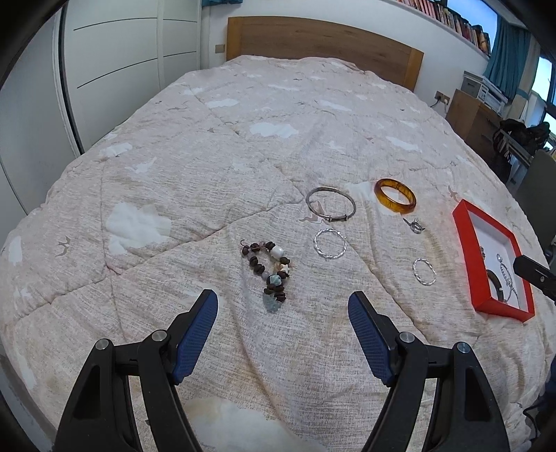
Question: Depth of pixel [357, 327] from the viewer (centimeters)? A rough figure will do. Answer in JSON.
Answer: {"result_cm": 10}

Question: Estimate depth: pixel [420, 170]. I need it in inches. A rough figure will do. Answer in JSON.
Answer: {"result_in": 16}

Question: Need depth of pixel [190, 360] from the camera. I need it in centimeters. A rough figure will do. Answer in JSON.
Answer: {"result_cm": 7}

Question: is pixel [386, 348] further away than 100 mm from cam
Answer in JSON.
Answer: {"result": false}

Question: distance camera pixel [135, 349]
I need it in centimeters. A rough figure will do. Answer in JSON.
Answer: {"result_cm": 6}

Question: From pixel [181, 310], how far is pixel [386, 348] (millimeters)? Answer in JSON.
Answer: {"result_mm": 179}

